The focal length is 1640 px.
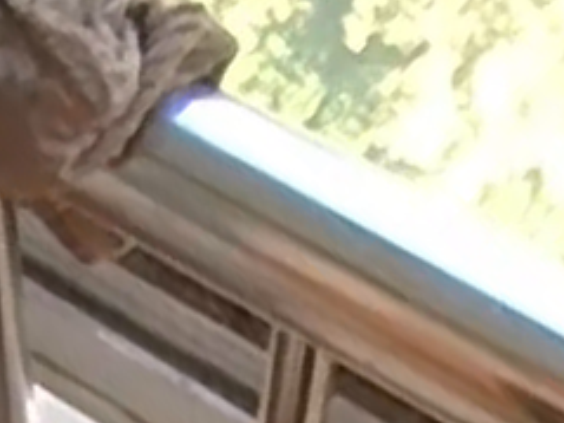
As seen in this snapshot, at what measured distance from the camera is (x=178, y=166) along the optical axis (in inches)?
17.42

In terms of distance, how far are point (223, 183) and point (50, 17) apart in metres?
0.067

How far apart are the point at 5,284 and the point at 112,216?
18.0 cm

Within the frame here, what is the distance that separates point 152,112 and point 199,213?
0.031 metres

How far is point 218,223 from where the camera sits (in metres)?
0.451

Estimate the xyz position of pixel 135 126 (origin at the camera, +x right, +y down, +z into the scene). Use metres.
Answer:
(-0.039, -0.023, 0.435)

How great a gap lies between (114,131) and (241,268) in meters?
0.056

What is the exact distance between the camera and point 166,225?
44.9 centimetres

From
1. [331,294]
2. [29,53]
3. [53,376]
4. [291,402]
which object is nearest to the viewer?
[29,53]

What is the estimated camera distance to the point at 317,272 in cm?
45.8

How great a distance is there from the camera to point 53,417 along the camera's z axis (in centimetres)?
128.5

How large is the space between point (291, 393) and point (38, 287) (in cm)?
19.0

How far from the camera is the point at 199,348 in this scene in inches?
27.54

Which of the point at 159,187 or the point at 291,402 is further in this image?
the point at 291,402

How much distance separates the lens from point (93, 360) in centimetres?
69.4

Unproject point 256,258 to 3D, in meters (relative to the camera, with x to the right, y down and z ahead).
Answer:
(-0.007, 0.013, 0.456)

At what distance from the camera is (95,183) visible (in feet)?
1.435

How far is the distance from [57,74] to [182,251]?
6.7cm

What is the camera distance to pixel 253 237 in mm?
452

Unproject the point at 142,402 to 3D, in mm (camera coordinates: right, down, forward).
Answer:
(-60, 82, 708)

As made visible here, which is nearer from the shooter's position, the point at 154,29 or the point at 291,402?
the point at 154,29

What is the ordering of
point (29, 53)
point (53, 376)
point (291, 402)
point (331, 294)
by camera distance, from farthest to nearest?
1. point (53, 376)
2. point (291, 402)
3. point (331, 294)
4. point (29, 53)
